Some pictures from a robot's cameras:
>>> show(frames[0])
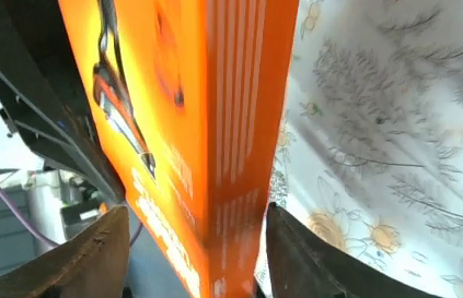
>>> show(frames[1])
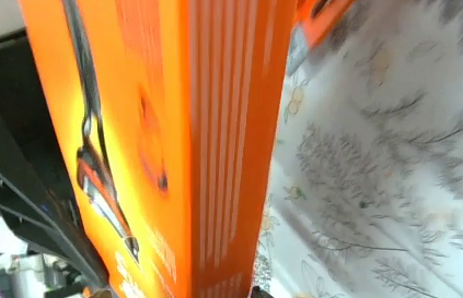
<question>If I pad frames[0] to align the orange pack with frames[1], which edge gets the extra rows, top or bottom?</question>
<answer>top</answer>
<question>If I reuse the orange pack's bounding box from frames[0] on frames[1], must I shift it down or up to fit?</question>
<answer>down</answer>
